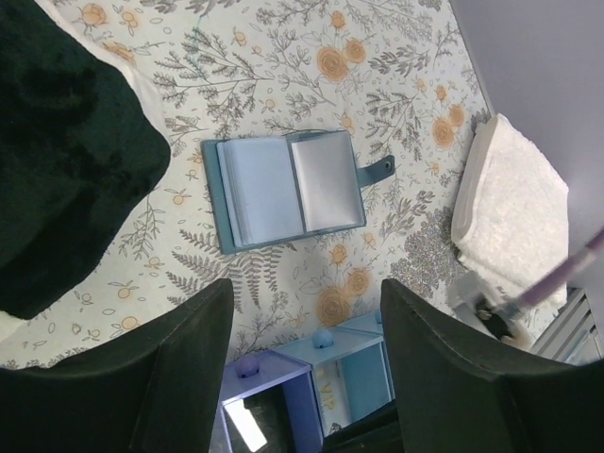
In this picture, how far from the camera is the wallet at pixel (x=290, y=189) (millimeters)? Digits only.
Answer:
389
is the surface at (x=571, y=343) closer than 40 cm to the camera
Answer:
nope
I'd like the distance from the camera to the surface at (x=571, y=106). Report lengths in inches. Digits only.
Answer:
22.2
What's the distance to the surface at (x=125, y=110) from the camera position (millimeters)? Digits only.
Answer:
244
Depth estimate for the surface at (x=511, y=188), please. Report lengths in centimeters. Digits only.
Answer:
52.1
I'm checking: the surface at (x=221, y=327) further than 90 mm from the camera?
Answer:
yep
